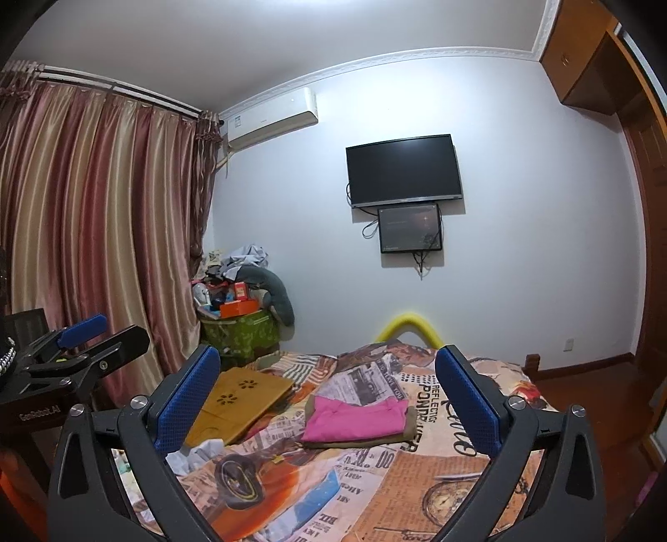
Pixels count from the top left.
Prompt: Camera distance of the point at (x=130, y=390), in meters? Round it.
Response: It's about 1.1 metres away.

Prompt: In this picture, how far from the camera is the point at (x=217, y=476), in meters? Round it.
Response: That's 0.4 metres.

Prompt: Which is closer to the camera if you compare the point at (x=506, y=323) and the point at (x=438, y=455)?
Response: Going with the point at (x=438, y=455).

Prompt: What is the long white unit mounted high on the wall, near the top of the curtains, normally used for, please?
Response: It is an air conditioner, normally used to cool the air in a room.

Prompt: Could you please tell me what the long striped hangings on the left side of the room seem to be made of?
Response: They seem to be made of fabric.

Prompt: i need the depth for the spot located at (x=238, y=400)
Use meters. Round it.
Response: 0.8 metres.

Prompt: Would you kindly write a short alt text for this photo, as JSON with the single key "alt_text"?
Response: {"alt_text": "A bedroom seen past black gripper arms with blue pads, with a folded pink cloth on a newspaper-print bedspread."}

